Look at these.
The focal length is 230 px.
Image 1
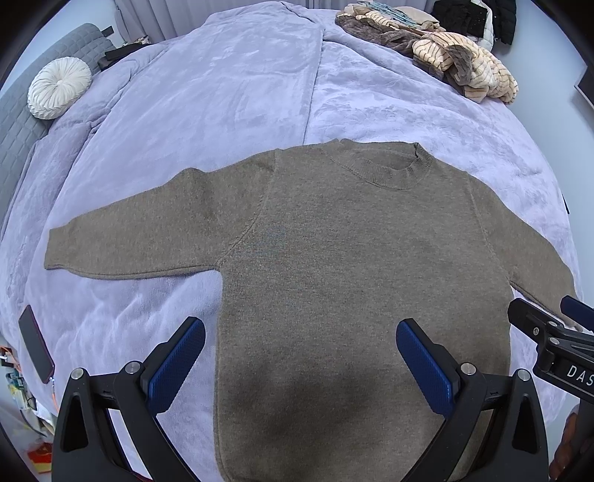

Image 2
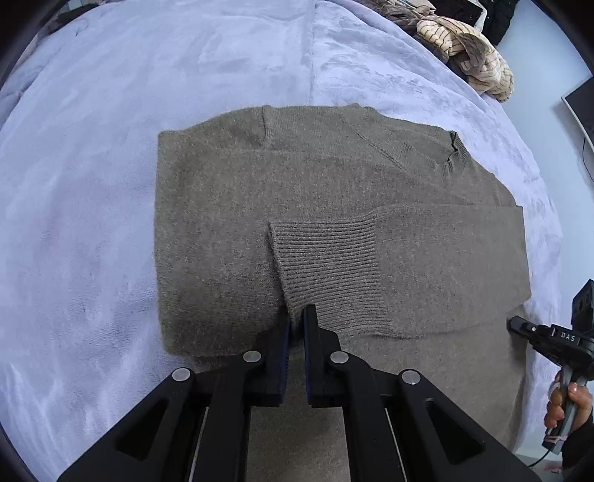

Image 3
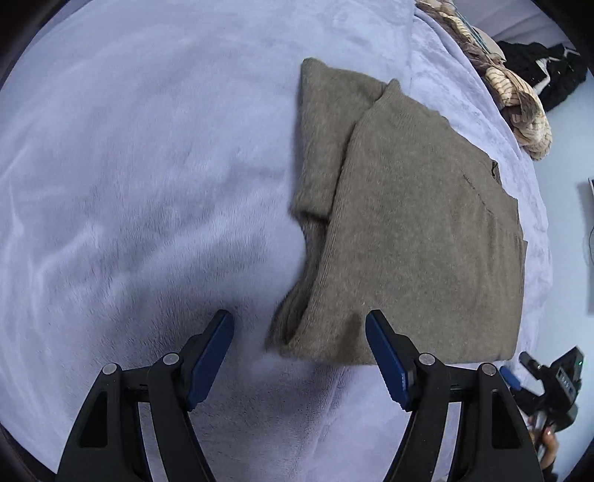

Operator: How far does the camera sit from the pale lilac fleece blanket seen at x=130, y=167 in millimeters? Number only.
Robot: 97
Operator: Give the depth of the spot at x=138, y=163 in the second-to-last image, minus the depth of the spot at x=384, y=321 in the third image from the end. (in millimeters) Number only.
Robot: -113
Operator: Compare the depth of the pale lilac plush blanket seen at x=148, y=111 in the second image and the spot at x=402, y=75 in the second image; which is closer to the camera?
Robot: pale lilac plush blanket seen at x=148, y=111 in the second image
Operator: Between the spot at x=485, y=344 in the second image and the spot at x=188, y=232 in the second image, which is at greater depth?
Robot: spot at x=485, y=344 in the second image
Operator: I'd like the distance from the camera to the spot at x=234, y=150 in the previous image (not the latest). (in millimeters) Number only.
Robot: 156
